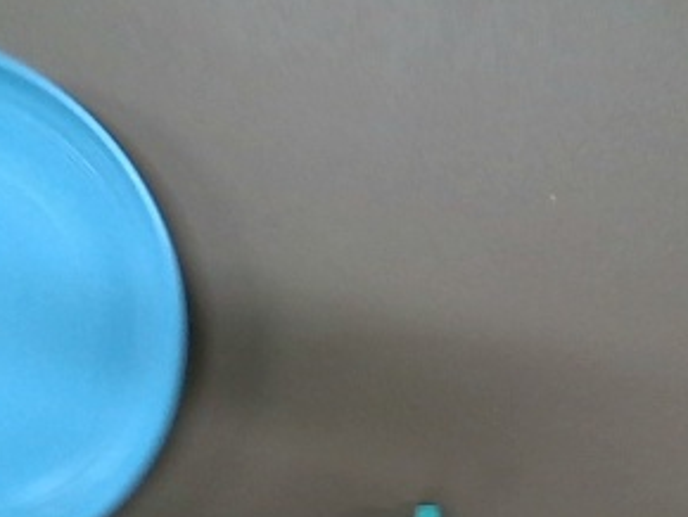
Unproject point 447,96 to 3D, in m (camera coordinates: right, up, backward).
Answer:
(0.037, 0.058, -0.341)

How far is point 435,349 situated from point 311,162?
3.32 inches

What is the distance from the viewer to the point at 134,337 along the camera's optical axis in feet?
1.109

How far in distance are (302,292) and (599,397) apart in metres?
0.121

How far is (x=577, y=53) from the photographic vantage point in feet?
1.112

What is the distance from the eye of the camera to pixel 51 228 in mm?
340

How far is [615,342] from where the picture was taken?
1.145 ft

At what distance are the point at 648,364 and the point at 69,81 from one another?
24.1cm

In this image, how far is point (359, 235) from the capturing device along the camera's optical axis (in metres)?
0.346

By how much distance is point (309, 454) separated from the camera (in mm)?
354

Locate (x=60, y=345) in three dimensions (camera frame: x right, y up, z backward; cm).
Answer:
(-10.7, -3.3, -34.4)

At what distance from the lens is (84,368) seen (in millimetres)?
344

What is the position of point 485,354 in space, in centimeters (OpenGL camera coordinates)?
(5.4, -3.7, -35.0)

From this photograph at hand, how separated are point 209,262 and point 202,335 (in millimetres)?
28

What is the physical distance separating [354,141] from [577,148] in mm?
82

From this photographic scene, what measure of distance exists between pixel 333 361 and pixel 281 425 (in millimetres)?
33

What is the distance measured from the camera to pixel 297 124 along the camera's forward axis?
0.342 metres

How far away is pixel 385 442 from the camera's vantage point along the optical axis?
35.3 centimetres
